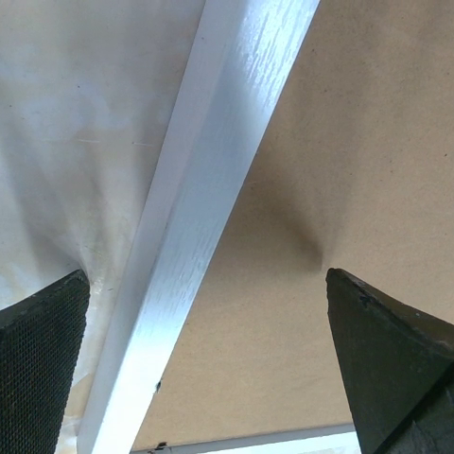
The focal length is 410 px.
The white bar at (x=252, y=30) lies ahead of the gripper tips, along the gripper axis, by 1 inch.
Compared with the jaws, the white bar at (x=252, y=30) is off to the right.
